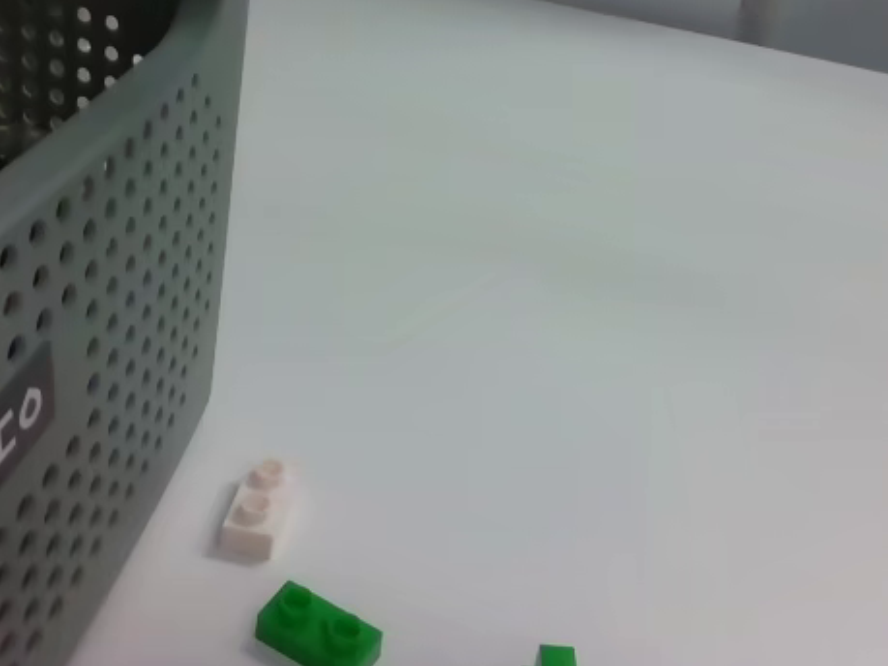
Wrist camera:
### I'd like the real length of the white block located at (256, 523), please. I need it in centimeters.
3.1 cm

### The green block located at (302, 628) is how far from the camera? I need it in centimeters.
31.7 cm

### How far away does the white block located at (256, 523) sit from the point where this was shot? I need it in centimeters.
34.6 cm

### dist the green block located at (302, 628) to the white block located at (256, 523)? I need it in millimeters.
39 mm

